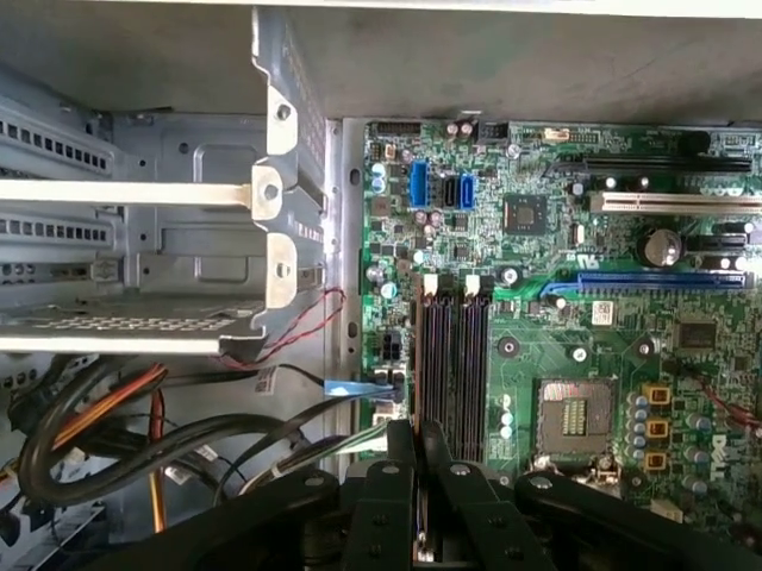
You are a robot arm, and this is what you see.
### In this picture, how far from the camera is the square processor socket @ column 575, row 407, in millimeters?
Approx. 258 millimeters

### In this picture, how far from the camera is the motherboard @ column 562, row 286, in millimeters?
Approx. 246 millimeters

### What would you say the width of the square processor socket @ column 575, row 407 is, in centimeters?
Approx. 4.1 centimeters

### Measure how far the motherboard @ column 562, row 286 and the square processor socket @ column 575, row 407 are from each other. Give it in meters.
Approx. 0.069 meters

